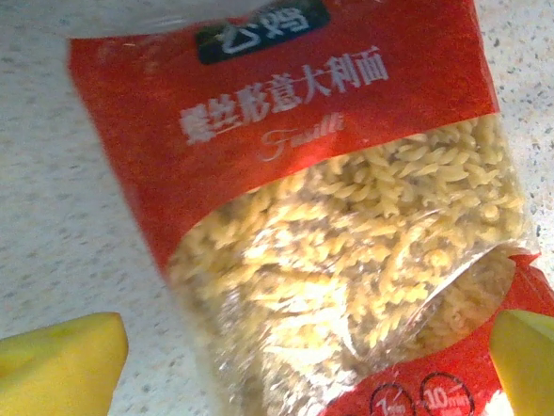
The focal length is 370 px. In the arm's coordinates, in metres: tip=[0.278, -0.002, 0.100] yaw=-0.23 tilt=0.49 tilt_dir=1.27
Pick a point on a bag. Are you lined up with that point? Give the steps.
Bag: at (306, 148)
Going straight down, the gripper lands at: (302, 285)
Error right in the image ≈ 0.001 m
Error up in the image ≈ 0.051 m
Image right, in the arm's axes = (cos(yaw), sin(yaw)) = (cos(-0.23), sin(-0.23)) = (0.974, -0.228)
Image up, in the arm's axes = (-sin(yaw), cos(yaw)) = (0.228, 0.974)
Move = error right × image right + error up × image up = 0.001 × (0.974, -0.228) + 0.051 × (0.228, 0.974) = (0.013, 0.049) m
Goal = tip + move = (0.278, -0.002) + (0.013, 0.049) = (0.291, 0.047) m
Distance to move = √(0.013² + 0.049²) = 0.051 m
Lined up (within 0.02 m)? 0.051 ≥ 0.02, so no
